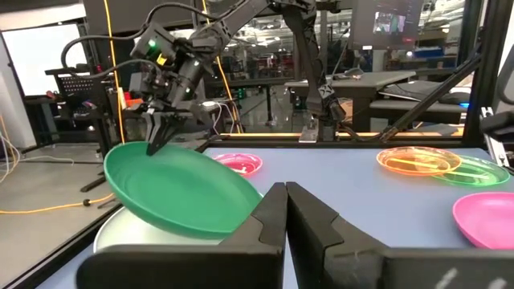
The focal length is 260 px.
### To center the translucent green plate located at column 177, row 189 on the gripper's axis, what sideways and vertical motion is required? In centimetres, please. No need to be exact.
15 left and 16 down

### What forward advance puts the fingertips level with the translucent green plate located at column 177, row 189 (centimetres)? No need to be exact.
28

